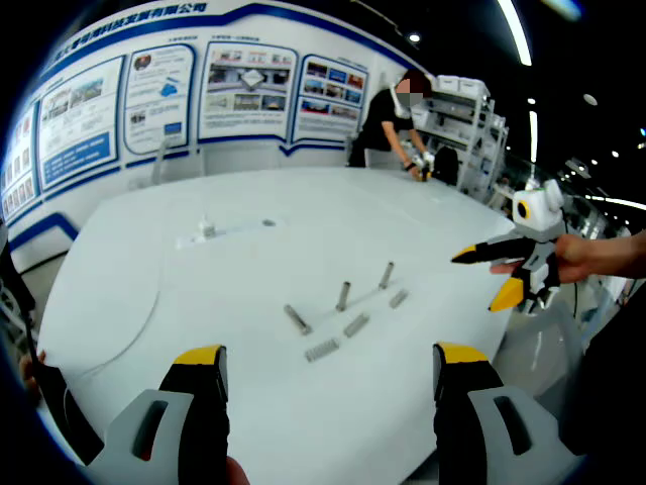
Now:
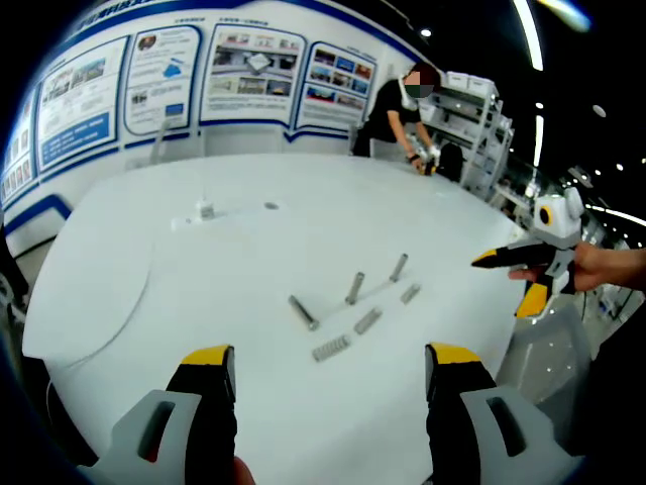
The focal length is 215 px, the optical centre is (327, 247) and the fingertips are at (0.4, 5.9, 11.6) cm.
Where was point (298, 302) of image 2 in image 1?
[292, 310]
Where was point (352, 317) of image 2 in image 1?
[342, 322]
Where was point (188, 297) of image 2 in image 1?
[193, 310]
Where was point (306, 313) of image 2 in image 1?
[299, 319]
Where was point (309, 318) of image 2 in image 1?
[302, 324]
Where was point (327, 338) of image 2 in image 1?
[318, 342]
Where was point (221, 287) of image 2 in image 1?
[223, 300]
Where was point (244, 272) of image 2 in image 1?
[244, 285]
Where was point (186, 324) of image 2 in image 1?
[191, 334]
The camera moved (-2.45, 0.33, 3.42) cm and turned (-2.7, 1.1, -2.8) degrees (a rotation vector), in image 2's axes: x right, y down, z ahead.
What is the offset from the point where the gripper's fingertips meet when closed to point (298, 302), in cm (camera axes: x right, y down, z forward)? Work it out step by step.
Same point in image 1: (292, 310)
Lens distortion: small
Without the rotation = (292, 310) rotated by (2.7, -1.1, 2.8) degrees = (285, 297)
Disparity in x = 285 - 298 = -13 px
Pixels from centre = 285 - 327 = -42 px
Depth = (focal length * move right - pixels from centre * move ahead) / disparity = (215 * (-2.45) - (-42) * 3.42) / (-13) = (-526.75 - (-143.64)) / (-13) = -383.11 / (-13) = 29.5 cm
Right of the camera: about -4.1 cm
Down from the camera: about 7.8 cm
From the fingertips = (right, down, depth) - fingertips = (-4.1, 7.8, 29.5) - (0.4, 5.9, 11.6) = (-4.5, 1.9, 17.9) cm
Between the fingers? no
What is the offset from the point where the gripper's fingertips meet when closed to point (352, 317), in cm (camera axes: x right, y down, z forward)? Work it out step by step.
Same point in image 1: (342, 322)
Lens distortion: small
Without the rotation = (342, 322) rotated by (2.7, -1.1, 2.8) degrees = (334, 311)
Disparity in x = 334 - 352 = -18 px
Pixels from centre = 334 - 327 = 7 px
Depth = (focal length * move right - pixels from centre * move ahead) / disparity = (215 * (-2.45) - 7 * 3.42) / (-18) = (-526.75 - 23.94) / (-18) = -550.69 / (-18) = 30.6 cm
Right of the camera: about 3.8 cm
Down from the camera: about 10.5 cm
From the fingertips = (right, down, depth) - fingertips = (3.8, 10.5, 30.6) - (0.4, 5.9, 11.6) = (3.4, 4.6, 19.0) cm
Between the fingers? no
